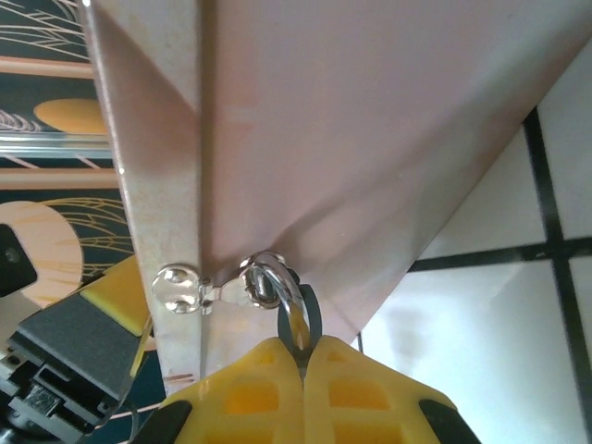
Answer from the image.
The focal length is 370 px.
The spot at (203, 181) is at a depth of 6.9 cm.
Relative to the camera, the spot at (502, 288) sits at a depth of 9.1 cm.
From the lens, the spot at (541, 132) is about 7.9 cm away.
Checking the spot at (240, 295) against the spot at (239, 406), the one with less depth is the spot at (239, 406).
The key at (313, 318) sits 9.5 cm from the camera.
